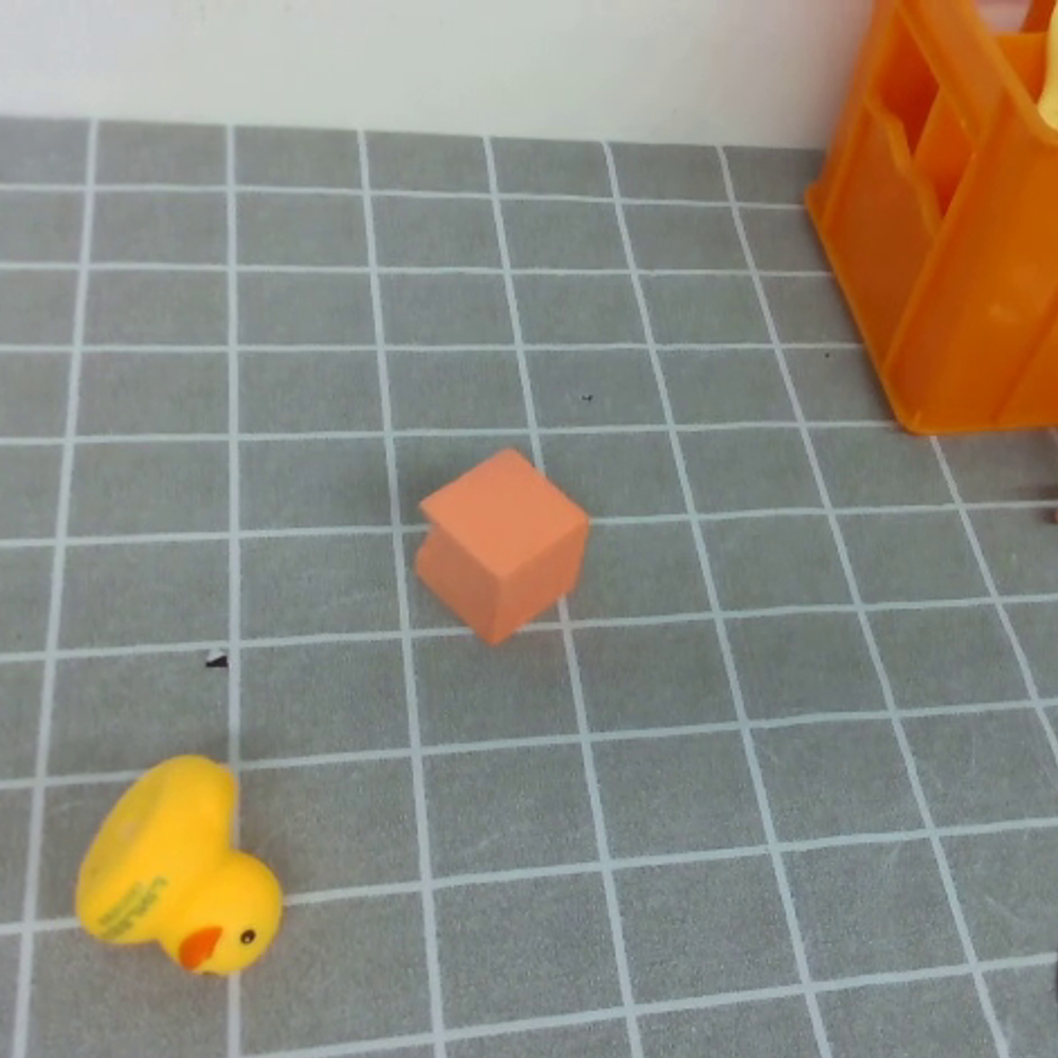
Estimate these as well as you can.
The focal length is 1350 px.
Horizontally, relative to the yellow duck, is the orange cube at column 504, row 549 left or right in the picture?
right
Quick check: is the yellow duck narrow enough for fingers that open to 0.02 metres?
No.
Based on the image, is the orange cube at column 504, row 549 more than 0.1 metres across?
No.
Say whether the orange cube at column 504, row 549 appears up or down from the yellow duck in the image.
up
